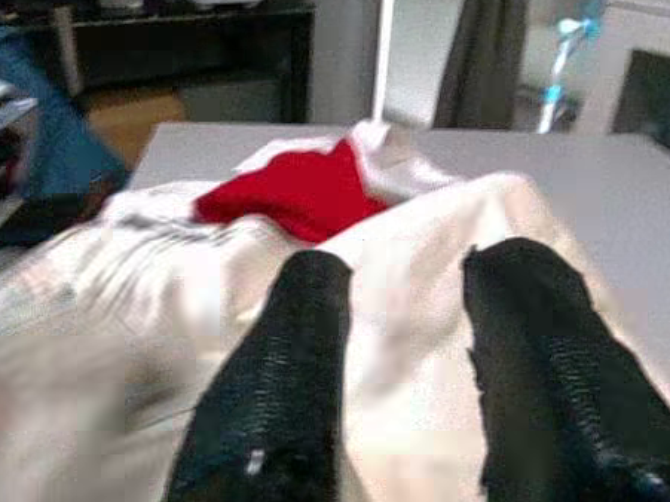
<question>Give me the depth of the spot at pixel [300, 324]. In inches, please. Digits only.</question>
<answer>3.1</answer>
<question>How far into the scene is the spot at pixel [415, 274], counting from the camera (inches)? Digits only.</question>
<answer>10.4</answer>
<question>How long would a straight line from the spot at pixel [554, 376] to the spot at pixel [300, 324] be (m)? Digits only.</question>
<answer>0.031</answer>
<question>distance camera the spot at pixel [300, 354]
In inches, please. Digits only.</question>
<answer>2.8</answer>
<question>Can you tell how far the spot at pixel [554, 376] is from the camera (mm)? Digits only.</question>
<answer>65</answer>
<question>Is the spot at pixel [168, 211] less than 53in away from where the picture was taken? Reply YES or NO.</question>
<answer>YES.</answer>
